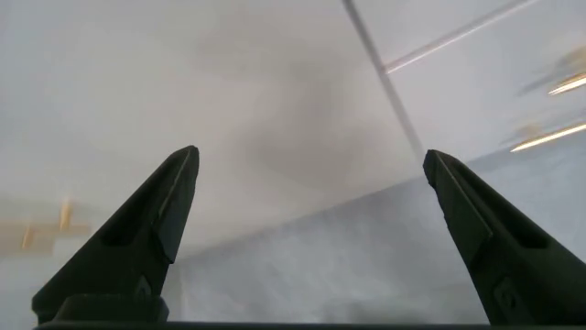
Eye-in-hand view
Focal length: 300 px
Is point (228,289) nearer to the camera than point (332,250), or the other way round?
point (332,250)

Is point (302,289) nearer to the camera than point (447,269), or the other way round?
point (447,269)

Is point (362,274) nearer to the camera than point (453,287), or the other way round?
point (453,287)

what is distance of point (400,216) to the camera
roughly 69.1 centimeters

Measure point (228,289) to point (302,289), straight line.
roughly 26.5 centimeters

